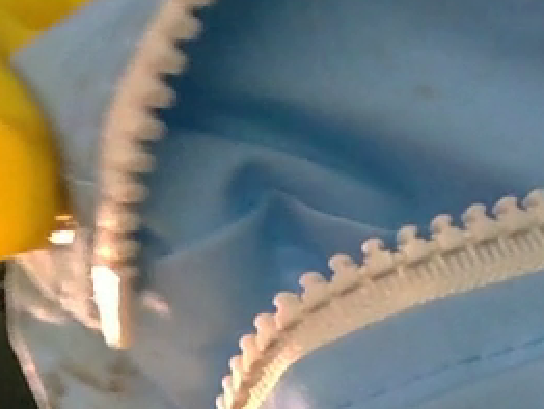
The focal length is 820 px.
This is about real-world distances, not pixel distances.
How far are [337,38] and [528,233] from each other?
29 mm

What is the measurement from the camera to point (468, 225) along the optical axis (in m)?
0.073

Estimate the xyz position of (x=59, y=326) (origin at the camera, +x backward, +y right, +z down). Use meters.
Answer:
(-0.104, -0.028, 0.016)

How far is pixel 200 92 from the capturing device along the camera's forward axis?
0.086 m

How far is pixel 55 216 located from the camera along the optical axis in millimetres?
96

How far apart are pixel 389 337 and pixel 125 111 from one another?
0.035 m

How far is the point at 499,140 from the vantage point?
0.272 ft

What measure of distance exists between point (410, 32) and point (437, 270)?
0.093ft

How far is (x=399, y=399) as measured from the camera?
6.6cm

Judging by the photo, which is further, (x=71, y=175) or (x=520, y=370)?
(x=71, y=175)

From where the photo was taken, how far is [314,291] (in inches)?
2.89

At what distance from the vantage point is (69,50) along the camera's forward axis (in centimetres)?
9.5

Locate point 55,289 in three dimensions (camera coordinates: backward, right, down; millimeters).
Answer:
(-101, -27, 11)

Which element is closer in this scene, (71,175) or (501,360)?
(501,360)

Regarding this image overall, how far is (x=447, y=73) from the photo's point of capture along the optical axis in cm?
8.6

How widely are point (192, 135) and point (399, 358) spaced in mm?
32

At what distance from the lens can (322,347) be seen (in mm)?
71

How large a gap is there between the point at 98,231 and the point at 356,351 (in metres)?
0.032

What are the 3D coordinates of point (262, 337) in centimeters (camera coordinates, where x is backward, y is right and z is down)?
(-7.4, -0.1, 1.2)

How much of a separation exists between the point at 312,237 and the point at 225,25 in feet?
0.078
